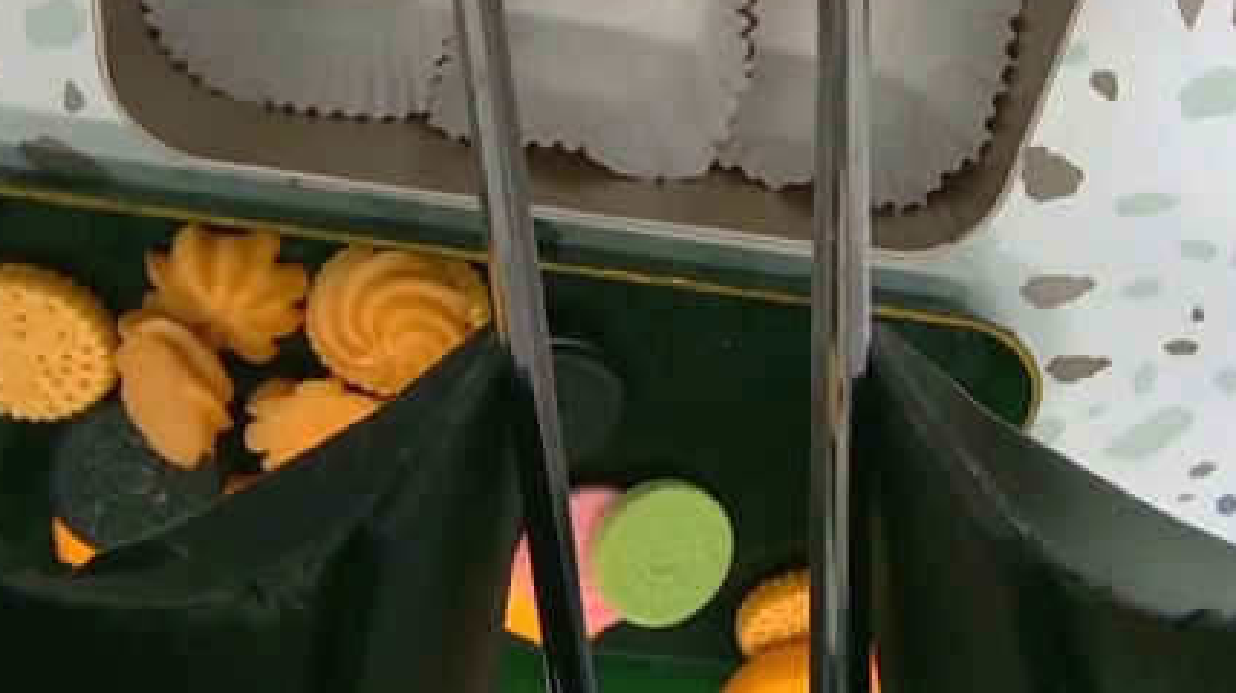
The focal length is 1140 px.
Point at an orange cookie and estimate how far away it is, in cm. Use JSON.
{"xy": [388, 310], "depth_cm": 28.1}
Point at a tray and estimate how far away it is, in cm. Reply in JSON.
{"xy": [708, 353], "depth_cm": 32.5}
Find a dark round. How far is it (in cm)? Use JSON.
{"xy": [116, 495], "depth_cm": 30.8}
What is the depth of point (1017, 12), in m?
0.25
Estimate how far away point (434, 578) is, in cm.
9.5
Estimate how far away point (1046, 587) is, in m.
0.07
